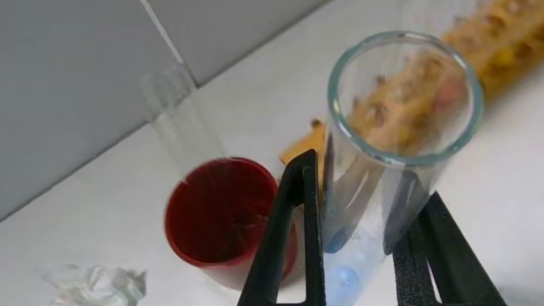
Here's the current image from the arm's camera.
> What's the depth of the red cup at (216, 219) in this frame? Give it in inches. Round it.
14 inches.
